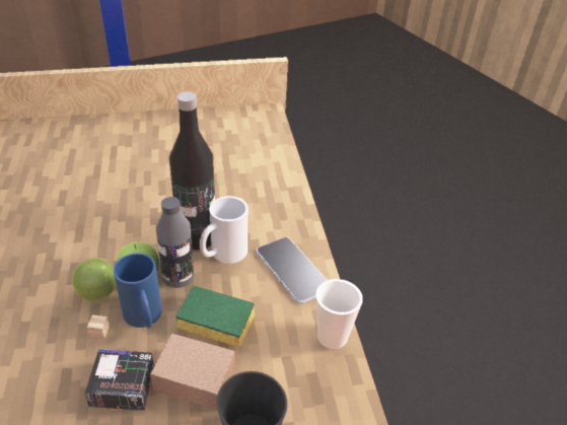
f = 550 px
camera-to-surface at 165,189 distance	116.1 centimetres.
the block located at 97,327 range from camera	84.9 centimetres.
extra camera distance the bottle located at 192,170 compared to the box located at 192,370	12.5 centimetres.
real distance the sponge located at 215,315 to the surface at 247,199	33.7 centimetres.
distance the surface at 165,189 to the box located at 192,370	48.3 centimetres.
lens-to-sponge located at 215,315 distance	87.4 centimetres.
sensor-to-surface at 217,173 distance	121.1 centimetres.
more distant: the surface at 131,372 or the surface at 247,199	The surface at 247,199.
